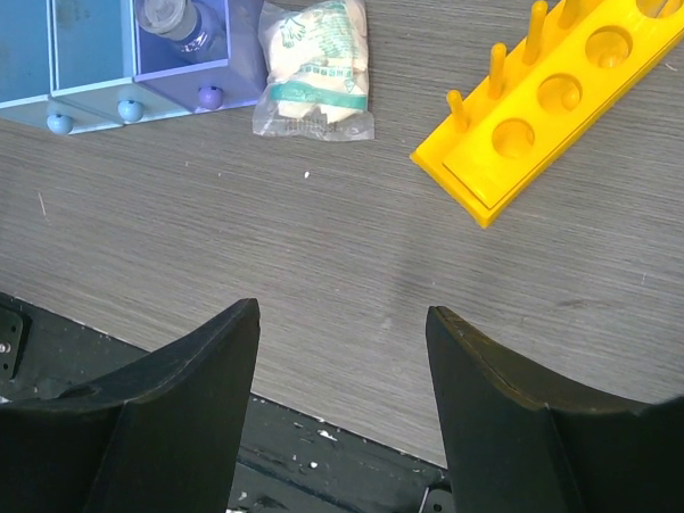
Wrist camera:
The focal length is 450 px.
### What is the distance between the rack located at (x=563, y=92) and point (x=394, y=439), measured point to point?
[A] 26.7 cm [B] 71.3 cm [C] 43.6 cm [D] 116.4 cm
[A] 26.7 cm

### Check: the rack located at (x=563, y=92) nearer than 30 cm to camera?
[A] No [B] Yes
[B] Yes

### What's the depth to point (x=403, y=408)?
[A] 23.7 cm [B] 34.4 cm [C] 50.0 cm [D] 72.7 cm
[B] 34.4 cm

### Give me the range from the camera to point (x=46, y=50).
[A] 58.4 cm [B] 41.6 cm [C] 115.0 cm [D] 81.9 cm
[B] 41.6 cm

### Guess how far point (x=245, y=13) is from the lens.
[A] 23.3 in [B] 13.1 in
[B] 13.1 in

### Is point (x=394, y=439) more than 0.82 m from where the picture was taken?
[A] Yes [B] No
[B] No

